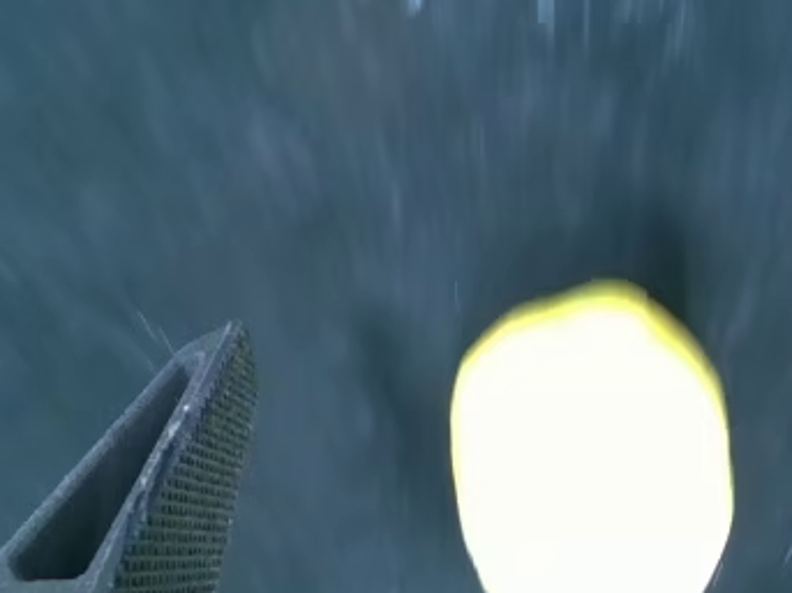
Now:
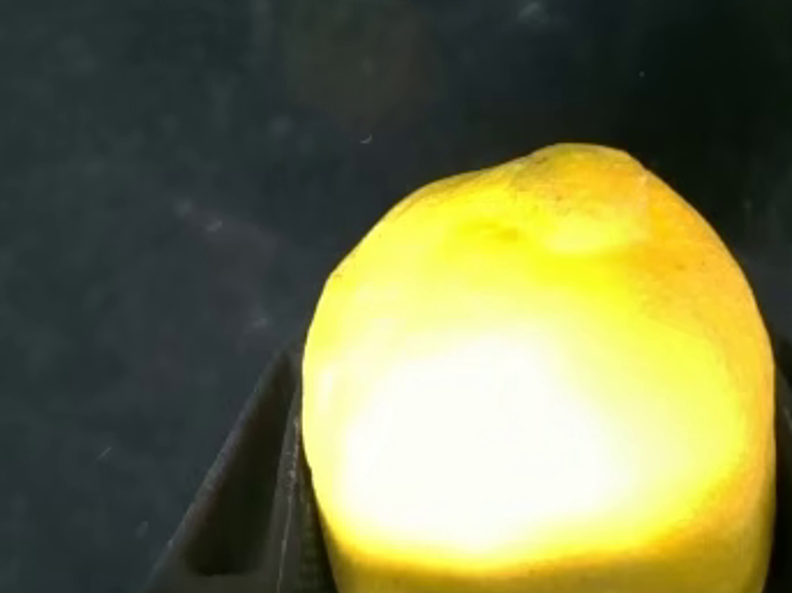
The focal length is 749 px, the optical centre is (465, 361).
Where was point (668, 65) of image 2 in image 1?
[665, 246]
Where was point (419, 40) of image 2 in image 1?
[497, 226]
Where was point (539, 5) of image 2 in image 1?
[578, 206]
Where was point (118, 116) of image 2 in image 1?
[292, 270]
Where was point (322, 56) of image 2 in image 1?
[432, 235]
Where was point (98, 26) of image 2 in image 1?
[288, 213]
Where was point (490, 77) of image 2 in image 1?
[544, 251]
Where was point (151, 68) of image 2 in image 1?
[318, 240]
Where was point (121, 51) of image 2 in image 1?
[300, 229]
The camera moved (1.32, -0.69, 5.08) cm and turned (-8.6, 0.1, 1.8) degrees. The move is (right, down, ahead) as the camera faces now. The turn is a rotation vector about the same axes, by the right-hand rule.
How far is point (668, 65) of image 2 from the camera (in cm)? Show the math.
Match in image 1: (665, 246)
Lens distortion: small
Corrected for the turn = (665, 246) rotated by (8.6, -0.1, -1.8) degrees = (665, 121)
Shift in y = 121 - 65 = 56 px
Pixels from centre = 121 - 361 = -240 px
Depth = (focal length * move down - pixels from centre * move ahead) / shift = (749 * (-0.69) - (-240) * 5.08) / 56 = (-516.81 - (-1219.2)) / 56 = 702.39 / 56 = 12.5 cm
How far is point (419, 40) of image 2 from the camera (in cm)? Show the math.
Match in image 1: (497, 226)
Lens distortion: small
Corrected for the turn = (497, 226) rotated by (8.6, -0.1, -1.8) degrees = (491, 105)
Shift in x = 491 - 419 = 72 px
Pixels from centre = 491 - 465 = 26 px
Depth = (focal length * move right - pixels from centre * move ahead) / shift = (749 * 1.32 - 26 * 5.08) / 72 = (988.68 - 132.08) / 72 = 856.6 / 72 = 11.9 cm
